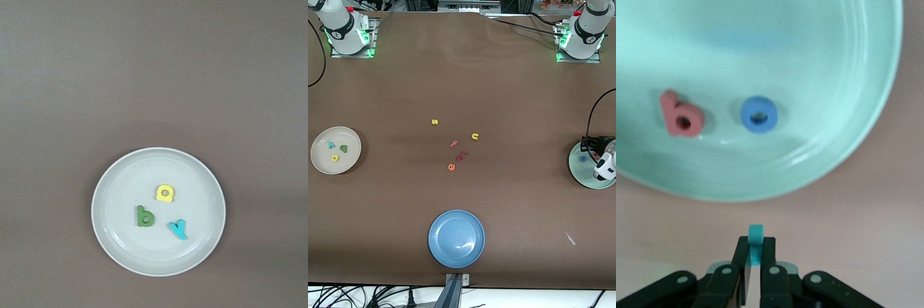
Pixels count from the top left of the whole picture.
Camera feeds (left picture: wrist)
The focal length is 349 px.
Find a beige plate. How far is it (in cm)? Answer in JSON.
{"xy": [147, 258], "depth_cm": 54.7}
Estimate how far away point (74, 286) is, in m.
0.571
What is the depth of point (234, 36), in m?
0.479
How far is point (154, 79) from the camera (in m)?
0.493
